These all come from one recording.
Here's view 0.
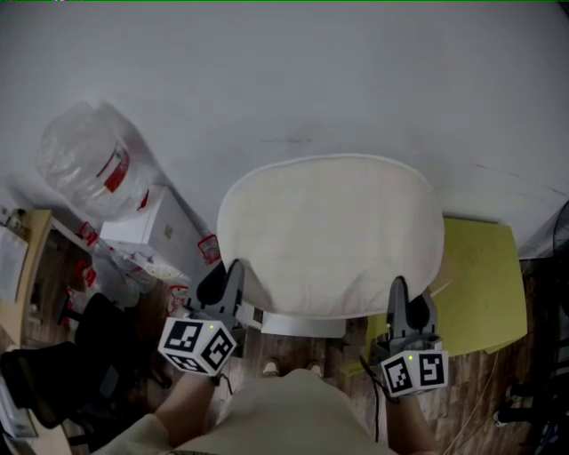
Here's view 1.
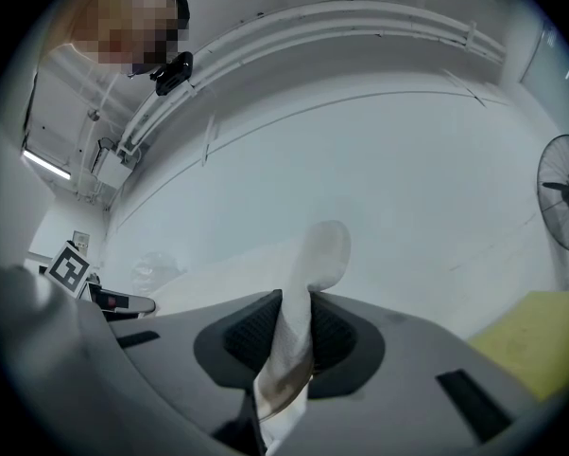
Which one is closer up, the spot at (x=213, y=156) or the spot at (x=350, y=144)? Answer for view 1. The spot at (x=350, y=144).
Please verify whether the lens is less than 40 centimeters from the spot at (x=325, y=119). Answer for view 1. No.
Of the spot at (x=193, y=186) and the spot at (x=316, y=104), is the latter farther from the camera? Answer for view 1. No.
